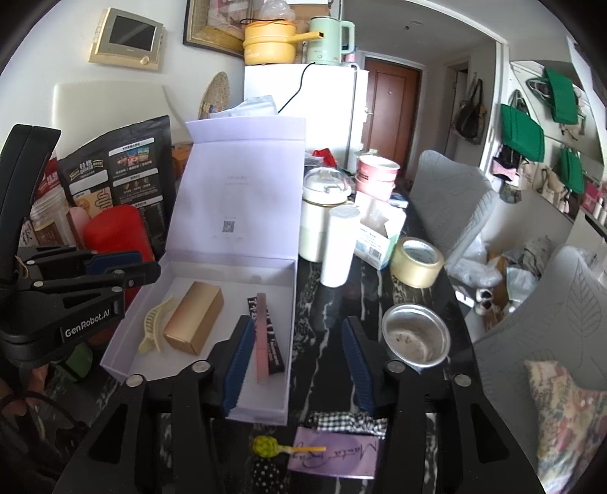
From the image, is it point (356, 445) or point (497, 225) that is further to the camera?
point (497, 225)

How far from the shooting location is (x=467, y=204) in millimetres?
457

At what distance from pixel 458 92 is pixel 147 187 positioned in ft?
10.34

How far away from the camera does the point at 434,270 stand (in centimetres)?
37.5

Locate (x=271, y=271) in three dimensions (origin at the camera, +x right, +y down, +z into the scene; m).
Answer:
(-0.042, 0.018, 0.363)

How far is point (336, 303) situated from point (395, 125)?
373.2 centimetres

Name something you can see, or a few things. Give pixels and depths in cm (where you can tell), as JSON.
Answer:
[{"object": "box", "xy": [290, 304]}, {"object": "clip", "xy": [154, 328], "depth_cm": 27.1}, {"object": "gold case", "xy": [194, 323], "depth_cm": 26.6}]

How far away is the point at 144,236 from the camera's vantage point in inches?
11.42

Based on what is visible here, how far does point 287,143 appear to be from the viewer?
15.25 inches

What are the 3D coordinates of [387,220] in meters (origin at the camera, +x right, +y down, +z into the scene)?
(0.161, -0.071, 0.400)

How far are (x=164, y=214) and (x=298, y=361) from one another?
325mm

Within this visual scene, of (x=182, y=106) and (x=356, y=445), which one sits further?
(x=182, y=106)

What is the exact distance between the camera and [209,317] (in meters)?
0.29

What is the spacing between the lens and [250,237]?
353mm

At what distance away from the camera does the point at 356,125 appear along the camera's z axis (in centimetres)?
82.3

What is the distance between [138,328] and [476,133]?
229.0 centimetres

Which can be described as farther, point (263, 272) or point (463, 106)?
point (463, 106)

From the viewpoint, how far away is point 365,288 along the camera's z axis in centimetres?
39.3
